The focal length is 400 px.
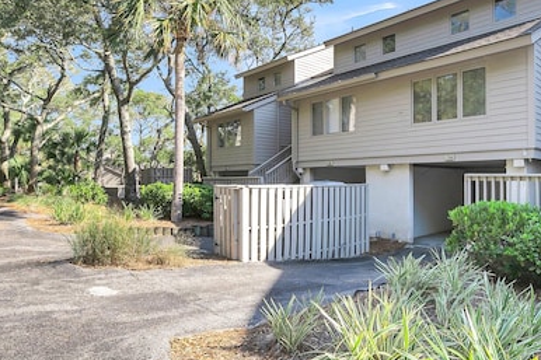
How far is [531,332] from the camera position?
9.49 feet

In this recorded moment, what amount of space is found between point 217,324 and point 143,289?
1.86 m

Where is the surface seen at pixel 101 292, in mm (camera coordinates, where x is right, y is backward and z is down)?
(-2165, -5695, 1476)

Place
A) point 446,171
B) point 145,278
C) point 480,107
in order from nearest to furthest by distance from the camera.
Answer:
point 145,278 → point 480,107 → point 446,171

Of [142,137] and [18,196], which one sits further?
[142,137]

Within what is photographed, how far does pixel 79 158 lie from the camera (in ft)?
83.1

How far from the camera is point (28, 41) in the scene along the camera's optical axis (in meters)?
19.2

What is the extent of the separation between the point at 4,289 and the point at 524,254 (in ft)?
21.7

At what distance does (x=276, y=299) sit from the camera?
5.41m

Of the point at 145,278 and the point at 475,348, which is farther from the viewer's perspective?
the point at 145,278

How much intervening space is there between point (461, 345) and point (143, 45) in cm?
1700

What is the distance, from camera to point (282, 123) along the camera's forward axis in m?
18.3

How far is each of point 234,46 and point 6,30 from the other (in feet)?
32.3

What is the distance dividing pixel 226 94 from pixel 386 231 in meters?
18.2

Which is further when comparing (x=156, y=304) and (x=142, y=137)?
(x=142, y=137)

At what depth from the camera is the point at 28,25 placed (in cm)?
1724

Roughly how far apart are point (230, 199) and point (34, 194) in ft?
55.3

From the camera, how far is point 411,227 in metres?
11.2

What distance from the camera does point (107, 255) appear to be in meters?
7.21

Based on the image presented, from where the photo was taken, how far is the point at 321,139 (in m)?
13.9

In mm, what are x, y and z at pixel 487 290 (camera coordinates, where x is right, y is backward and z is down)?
(2121, -3639, 1082)

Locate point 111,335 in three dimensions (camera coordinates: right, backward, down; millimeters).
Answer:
(-1472, -4108, 1482)

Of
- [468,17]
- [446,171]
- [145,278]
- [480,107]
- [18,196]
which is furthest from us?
[18,196]
